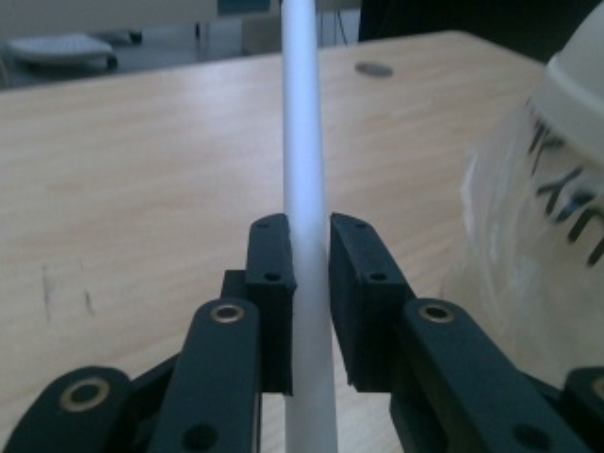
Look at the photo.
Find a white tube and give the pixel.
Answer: (x=304, y=170)
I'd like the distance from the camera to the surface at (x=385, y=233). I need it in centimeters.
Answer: About 29.1 cm
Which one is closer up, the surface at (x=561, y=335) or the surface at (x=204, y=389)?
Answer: The surface at (x=204, y=389)
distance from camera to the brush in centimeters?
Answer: I can't see the brush here.
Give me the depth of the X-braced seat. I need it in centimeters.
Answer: I can't spot any X-braced seat.
